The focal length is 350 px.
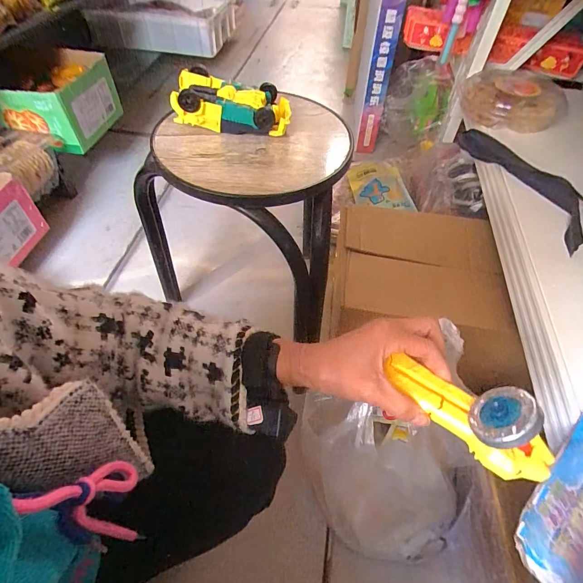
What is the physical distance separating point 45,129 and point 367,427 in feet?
3.538

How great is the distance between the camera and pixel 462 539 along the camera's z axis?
0.515 meters

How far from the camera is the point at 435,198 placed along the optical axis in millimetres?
821

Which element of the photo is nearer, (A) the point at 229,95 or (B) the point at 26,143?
(A) the point at 229,95

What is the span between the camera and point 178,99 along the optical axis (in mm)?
452

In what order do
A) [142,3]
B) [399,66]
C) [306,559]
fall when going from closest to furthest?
[306,559], [399,66], [142,3]

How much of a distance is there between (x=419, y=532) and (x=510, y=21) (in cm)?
116.0

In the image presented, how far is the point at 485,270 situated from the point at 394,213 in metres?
0.204

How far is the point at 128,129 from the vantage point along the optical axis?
1.285 metres

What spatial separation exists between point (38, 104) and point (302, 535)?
111.4 cm

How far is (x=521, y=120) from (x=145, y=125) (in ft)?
3.808

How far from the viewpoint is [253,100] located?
0.474 meters

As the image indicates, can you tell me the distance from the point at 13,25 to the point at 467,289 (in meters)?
1.196

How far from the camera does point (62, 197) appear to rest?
42.36 inches

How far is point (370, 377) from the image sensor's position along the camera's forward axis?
292mm

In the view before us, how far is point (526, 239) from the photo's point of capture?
1.730ft

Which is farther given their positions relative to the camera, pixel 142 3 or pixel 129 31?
pixel 142 3

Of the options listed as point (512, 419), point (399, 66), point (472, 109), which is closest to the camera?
point (512, 419)

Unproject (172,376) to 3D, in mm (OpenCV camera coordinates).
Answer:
(-110, 79, 330)

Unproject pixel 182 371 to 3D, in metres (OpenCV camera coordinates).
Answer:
(-0.104, 0.076, 0.340)

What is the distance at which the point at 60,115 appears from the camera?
892mm

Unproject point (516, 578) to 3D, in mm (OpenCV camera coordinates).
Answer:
(289, 369, 456)

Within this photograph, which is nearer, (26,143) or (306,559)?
(306,559)
